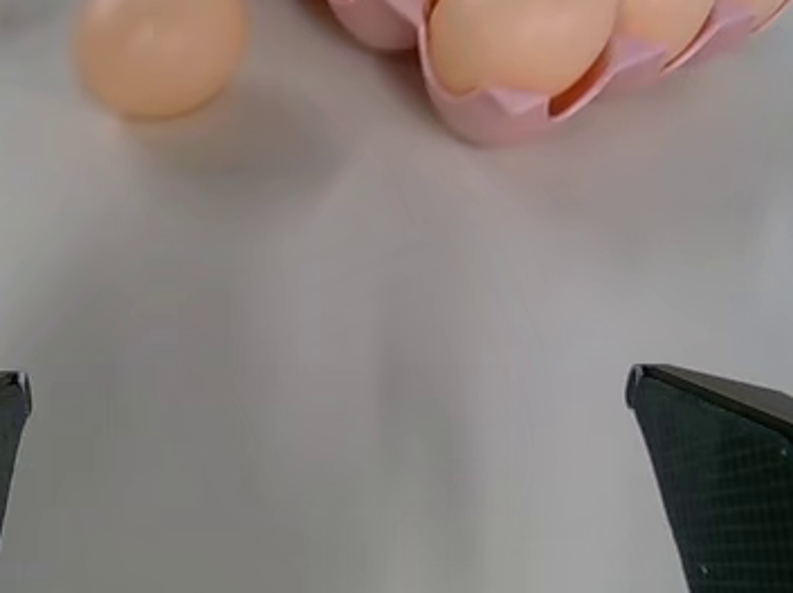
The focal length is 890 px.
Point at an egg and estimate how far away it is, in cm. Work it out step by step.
Location: (160, 30)
Edge pixels: (73, 35), (248, 35)
Size in the image = 248 - 73 = 175 px
Actual size ~ 4.5 cm
Distance = focal length * actual size / size in the image = 890 * 4.5 / 175 = 22.9 cm
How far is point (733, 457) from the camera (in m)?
0.081
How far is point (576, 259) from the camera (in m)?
0.226
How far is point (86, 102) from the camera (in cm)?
24.9
